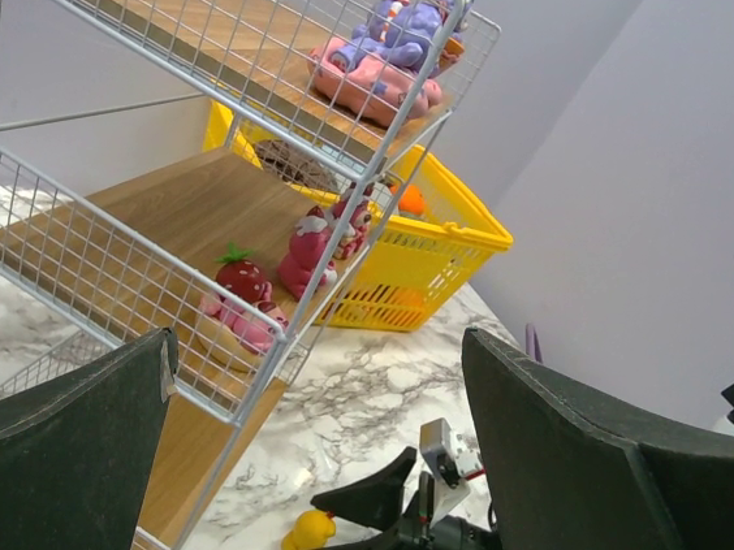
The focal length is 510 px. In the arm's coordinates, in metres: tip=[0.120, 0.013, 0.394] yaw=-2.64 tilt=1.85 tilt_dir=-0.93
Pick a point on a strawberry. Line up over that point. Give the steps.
Strawberry: at (241, 277)
Where the gripper would land: below the image
Error right in the image ≈ -0.018 m
Error up in the image ≈ 0.144 m
Image right, in the arm's axes = (cos(yaw), sin(yaw)) = (cos(-2.64), sin(-2.64)) = (-0.877, -0.481)
Image up, in the arm's axes = (-sin(yaw), cos(yaw)) = (0.481, -0.877)
Move = error right × image right + error up × image up = -0.018 × (-0.877, -0.481) + 0.144 × (0.481, -0.877) = (0.085, -0.118) m
Target = tip + move = (0.120, 0.013) + (0.085, -0.118) = (0.205, -0.105) m
Distance to move = √(0.085² + (-0.118)²) = 0.145 m
Lined up already (within 0.02 m)? 0.145 ≥ 0.02, so no
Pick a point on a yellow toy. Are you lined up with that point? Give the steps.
Yellow toy: at (314, 528)
Where the gripper would land: below the image
Error right in the image ≈ 0.140 m
Error up in the image ≈ 0.162 m
Image right, in the arm's axes = (cos(yaw), sin(yaw)) = (cos(-2.64), sin(-2.64)) = (-0.877, -0.481)
Image up, in the arm's axes = (-sin(yaw), cos(yaw)) = (0.481, -0.877)
Move = error right × image right + error up × image up = 0.140 × (-0.877, -0.481) + 0.162 × (0.481, -0.877) = (-0.045, -0.209) m
Target = tip + move = (0.120, 0.013) + (-0.045, -0.209) = (0.075, -0.196) m
Distance to move = √((-0.045)² + (-0.209)²) = 0.214 m
Lined up (within 0.02 m)? 0.214 ≥ 0.02, so no
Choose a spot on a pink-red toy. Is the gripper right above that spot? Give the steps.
Pink-red toy: at (314, 232)
Where the gripper would land: below the image
Error right in the image ≈ 0.022 m
Error up in the image ≈ 0.222 m
Image right, in the arm's axes = (cos(yaw), sin(yaw)) = (cos(-2.64), sin(-2.64)) = (-0.877, -0.481)
Image up, in the arm's axes = (-sin(yaw), cos(yaw)) = (0.481, -0.877)
Move = error right × image right + error up × image up = 0.022 × (-0.877, -0.481) + 0.222 × (0.481, -0.877) = (0.087, -0.205) m
Target = tip + move = (0.120, 0.013) + (0.087, -0.205) = (0.207, -0.192) m
Distance to move = √(0.087² + (-0.205)²) = 0.223 m
Lined up (within 0.02 m)? 0.223 ≥ 0.02, so no
